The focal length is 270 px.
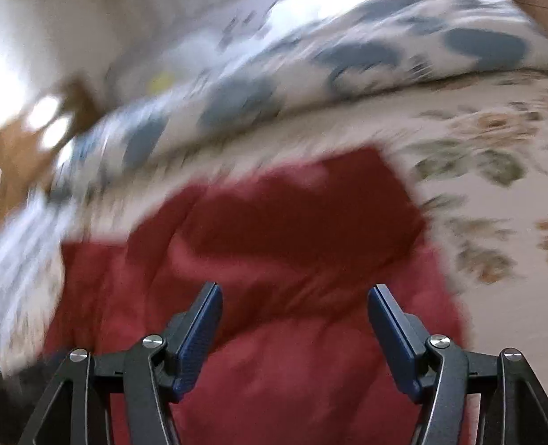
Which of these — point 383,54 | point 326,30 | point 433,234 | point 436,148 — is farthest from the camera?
point 326,30

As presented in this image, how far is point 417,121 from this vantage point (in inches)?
15.96

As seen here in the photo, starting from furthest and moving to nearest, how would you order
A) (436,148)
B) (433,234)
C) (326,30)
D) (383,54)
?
(326,30) → (383,54) → (436,148) → (433,234)

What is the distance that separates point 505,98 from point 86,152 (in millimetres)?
1267

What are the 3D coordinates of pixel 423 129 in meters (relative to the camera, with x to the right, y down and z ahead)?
(0.243, -0.153, 0.382)

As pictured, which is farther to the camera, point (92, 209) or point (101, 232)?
point (92, 209)

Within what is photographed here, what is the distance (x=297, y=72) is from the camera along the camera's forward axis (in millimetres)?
561

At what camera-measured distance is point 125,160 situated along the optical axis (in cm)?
75.8

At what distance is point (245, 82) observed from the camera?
1.983ft

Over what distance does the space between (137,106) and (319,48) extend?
2.377 feet

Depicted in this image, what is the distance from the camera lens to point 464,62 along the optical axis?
442 mm

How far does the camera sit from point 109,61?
1.343 m

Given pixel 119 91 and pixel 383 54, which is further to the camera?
pixel 119 91

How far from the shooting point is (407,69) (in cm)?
49.1

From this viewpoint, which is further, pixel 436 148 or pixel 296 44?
pixel 296 44

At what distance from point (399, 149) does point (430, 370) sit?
36.9 centimetres

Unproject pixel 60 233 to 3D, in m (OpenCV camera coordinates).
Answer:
(-0.700, 0.039, 0.695)

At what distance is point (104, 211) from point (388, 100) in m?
0.759

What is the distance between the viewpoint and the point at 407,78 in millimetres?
503

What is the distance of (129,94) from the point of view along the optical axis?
4.277 feet

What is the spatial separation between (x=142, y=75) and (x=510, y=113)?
158.9 cm

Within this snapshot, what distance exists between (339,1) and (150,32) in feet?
4.473

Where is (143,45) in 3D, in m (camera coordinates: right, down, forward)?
(-0.703, -0.919, 1.102)
